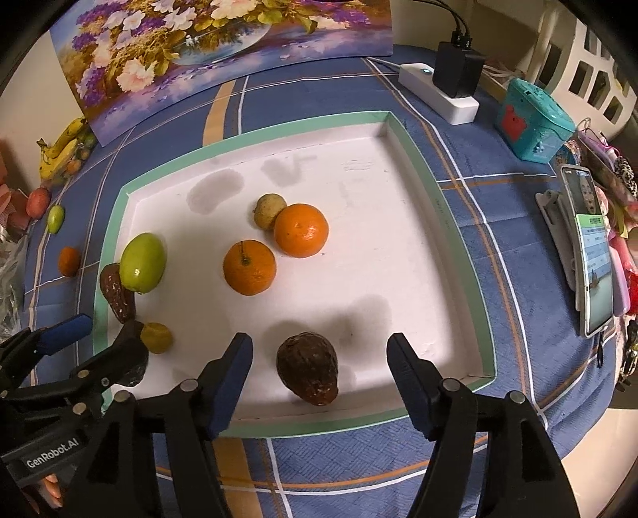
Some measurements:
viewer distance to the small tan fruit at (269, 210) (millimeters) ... 161
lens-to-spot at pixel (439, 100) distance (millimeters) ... 204
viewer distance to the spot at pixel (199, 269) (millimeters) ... 175
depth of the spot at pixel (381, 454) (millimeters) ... 120
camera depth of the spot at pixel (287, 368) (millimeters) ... 121
